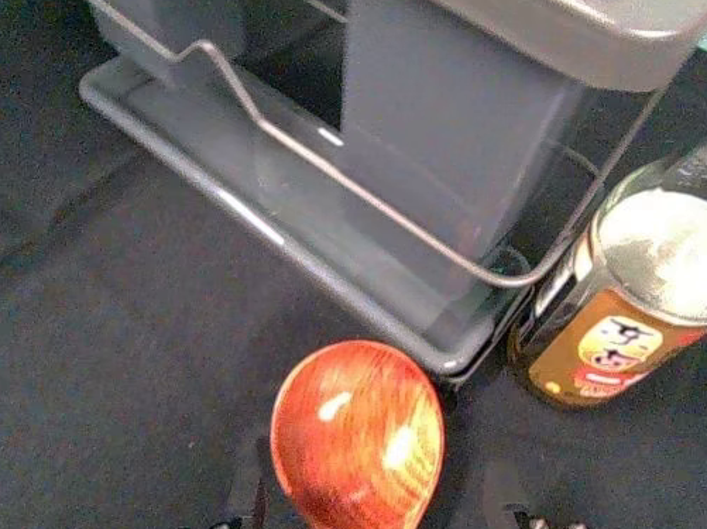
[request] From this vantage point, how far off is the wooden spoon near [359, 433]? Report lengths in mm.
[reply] about 197 mm
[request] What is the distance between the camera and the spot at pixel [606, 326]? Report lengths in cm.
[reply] about 16.7 cm
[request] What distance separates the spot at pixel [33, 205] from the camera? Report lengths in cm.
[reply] about 24.4 cm
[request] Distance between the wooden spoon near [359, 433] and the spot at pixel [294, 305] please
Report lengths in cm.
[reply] about 6.2 cm
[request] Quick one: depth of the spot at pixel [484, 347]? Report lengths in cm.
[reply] about 22.5 cm
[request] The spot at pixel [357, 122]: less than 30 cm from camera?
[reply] yes
